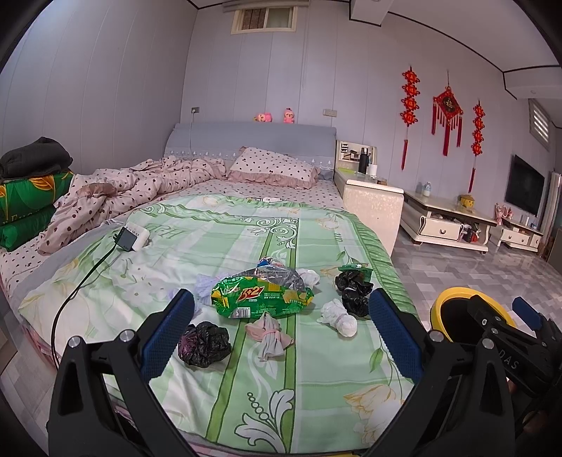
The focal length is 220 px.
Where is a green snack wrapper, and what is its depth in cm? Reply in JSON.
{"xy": [262, 297], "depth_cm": 36.3}
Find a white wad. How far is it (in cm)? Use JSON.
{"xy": [339, 318], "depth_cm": 33.1}
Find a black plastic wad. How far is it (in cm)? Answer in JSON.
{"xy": [204, 345], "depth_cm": 24.3}
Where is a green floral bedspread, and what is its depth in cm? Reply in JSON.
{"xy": [246, 394], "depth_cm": 21.3}
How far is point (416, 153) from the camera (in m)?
2.209
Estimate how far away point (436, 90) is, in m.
1.821
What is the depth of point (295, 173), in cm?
177.7
